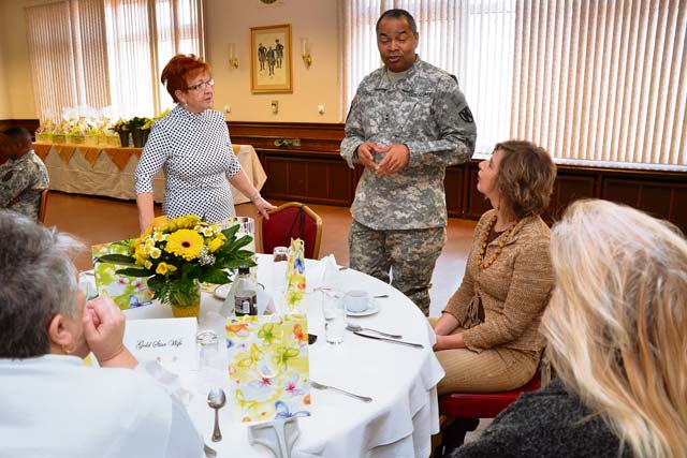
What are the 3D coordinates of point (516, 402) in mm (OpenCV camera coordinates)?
(298, 299, 955)

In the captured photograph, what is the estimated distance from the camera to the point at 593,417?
0.82 m

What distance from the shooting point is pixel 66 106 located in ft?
35.2

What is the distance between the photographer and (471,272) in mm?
2191

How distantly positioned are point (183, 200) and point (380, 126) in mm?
1065

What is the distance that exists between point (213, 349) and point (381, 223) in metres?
1.52

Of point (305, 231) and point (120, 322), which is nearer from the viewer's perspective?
point (120, 322)

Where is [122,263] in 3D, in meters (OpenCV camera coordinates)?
(-0.67, 0.10, 1.68)

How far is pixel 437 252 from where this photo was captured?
2.89 metres

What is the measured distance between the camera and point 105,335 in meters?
1.11

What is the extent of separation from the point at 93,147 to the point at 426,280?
21.4 ft

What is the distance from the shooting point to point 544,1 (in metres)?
5.85

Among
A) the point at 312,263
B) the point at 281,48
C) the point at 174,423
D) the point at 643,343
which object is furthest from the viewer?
the point at 281,48

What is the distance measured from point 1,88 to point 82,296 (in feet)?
41.8

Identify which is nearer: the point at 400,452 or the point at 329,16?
the point at 400,452

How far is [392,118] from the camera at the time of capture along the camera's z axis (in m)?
2.82

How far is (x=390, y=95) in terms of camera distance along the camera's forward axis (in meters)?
2.82

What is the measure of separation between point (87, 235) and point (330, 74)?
374 cm

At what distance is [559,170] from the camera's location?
19.6 feet

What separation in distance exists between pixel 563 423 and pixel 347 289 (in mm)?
1243

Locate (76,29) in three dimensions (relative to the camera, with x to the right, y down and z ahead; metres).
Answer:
(-4.90, -3.67, 10.22)

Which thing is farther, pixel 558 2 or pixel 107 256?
pixel 558 2

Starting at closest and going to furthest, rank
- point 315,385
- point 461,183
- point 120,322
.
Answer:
point 120,322 → point 315,385 → point 461,183
